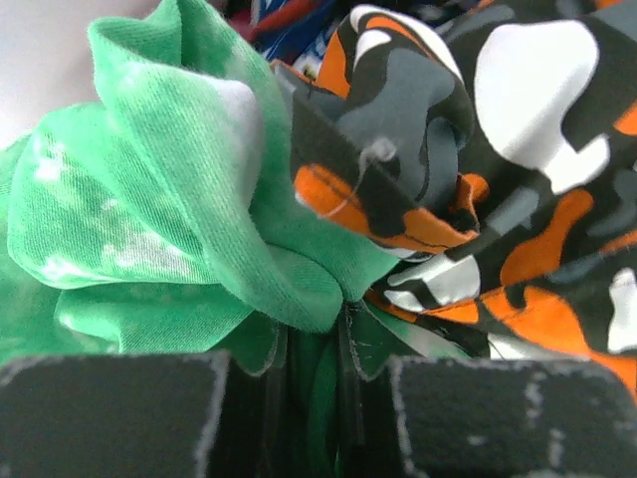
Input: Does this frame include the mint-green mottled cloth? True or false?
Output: True.
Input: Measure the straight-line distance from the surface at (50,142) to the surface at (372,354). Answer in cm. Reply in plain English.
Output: Close to 9.2 centimetres.
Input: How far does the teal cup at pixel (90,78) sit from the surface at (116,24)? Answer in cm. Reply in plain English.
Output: No teal cup in view, so I can't say.
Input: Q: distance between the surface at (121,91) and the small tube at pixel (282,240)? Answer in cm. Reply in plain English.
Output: I don't see the small tube anywhere in the frame.
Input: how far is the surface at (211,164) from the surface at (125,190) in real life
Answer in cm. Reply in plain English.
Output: It's about 2.2 centimetres.
